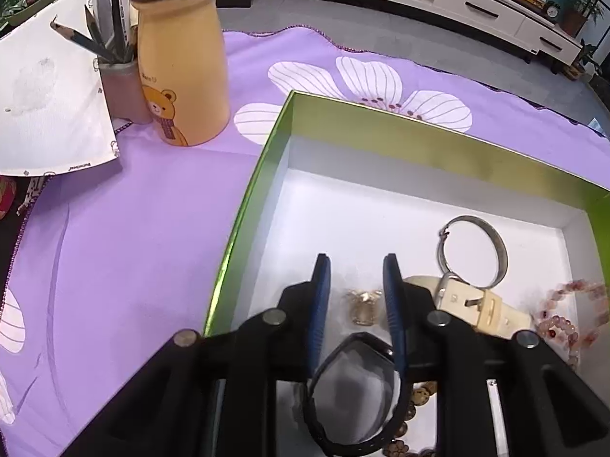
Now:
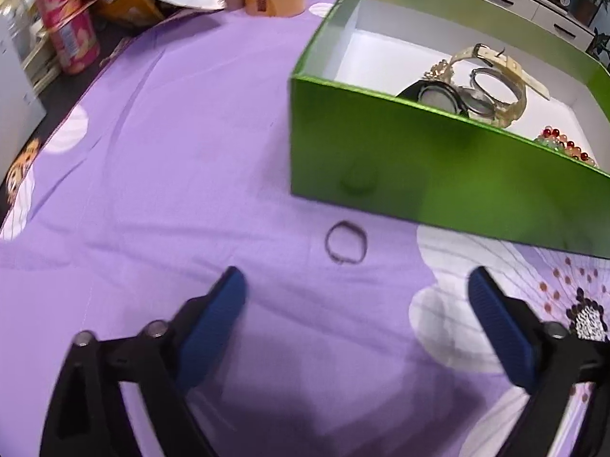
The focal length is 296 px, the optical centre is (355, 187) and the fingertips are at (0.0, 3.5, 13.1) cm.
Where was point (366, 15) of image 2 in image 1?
[298, 154]
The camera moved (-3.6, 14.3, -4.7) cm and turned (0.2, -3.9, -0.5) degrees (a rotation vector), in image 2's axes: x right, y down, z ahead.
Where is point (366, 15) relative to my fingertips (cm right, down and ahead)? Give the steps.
In image 1: (298, 154)
Lens distortion: too large to triangulate
Depth by eye ≈ 25.0 cm
Right of the camera ≈ 1.0 cm
Down from the camera ≈ -16.6 cm
From the fingertips = (right, down, depth) − fingertips = (1.0, -16.6, 25.0) − (0.0, 3.5, 13.1) = (1.0, -20.1, 11.9) cm
Between the fingers? no
